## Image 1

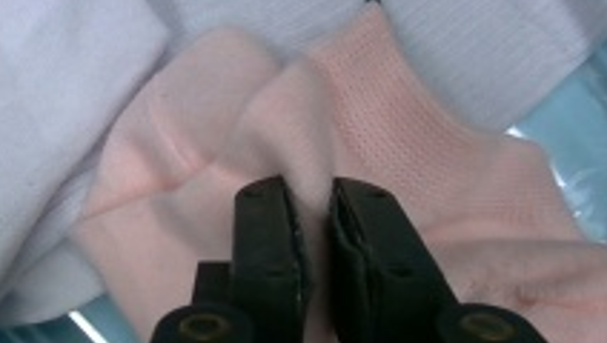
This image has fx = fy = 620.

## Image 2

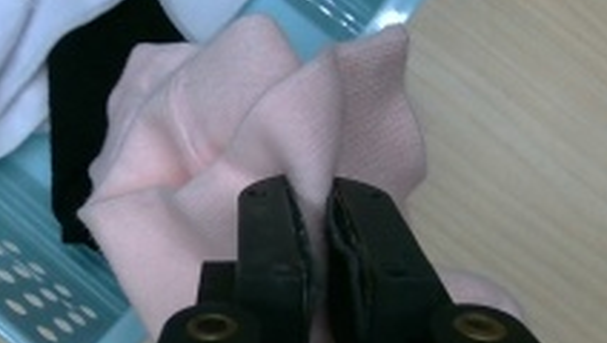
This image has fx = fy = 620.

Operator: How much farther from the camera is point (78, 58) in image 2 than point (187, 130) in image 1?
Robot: 152 mm
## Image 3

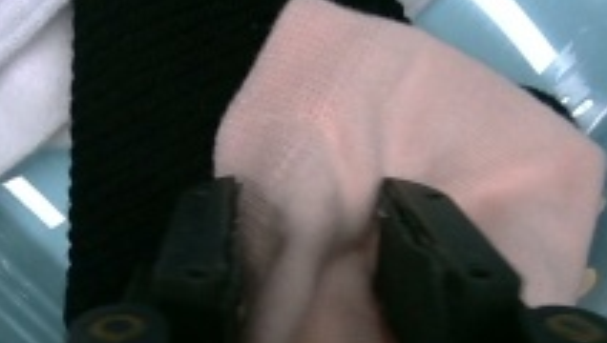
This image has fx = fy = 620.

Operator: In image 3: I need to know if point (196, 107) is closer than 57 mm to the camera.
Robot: nope
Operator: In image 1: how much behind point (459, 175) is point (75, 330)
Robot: 21 mm
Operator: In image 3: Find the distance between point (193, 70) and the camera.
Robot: 118 mm
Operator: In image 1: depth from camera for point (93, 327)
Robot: 154 mm
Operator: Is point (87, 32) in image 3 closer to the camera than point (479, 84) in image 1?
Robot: yep
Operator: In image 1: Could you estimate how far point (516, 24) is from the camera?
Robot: 163 mm
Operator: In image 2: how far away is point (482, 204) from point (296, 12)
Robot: 128 mm
